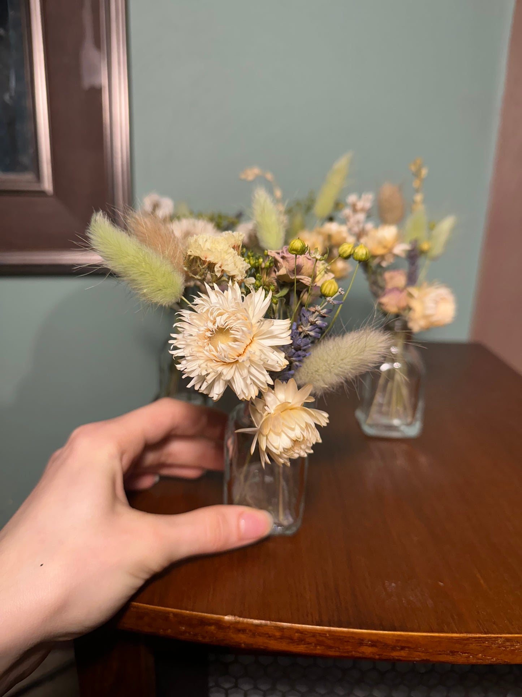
Question: Depth of the glass bud vase at <259, 479> from the viewer in mm?
Answer: 330 millimeters.

Question: Which one is more distant from the lens: the point at <238, 591> or the point at <500, 427>?
Answer: The point at <500, 427>.

Question: camera to the point at <397, 416> distance pls
Give it in mm.
Answer: 430 millimeters.

Question: Quick one: depth of the point at <398, 300> in mm?
Answer: 394 millimeters.

Question: Determine the distance from the glass bud vase at <259, 479> to the point at <238, 591>. Give it in mm.
Answer: 61 millimeters.

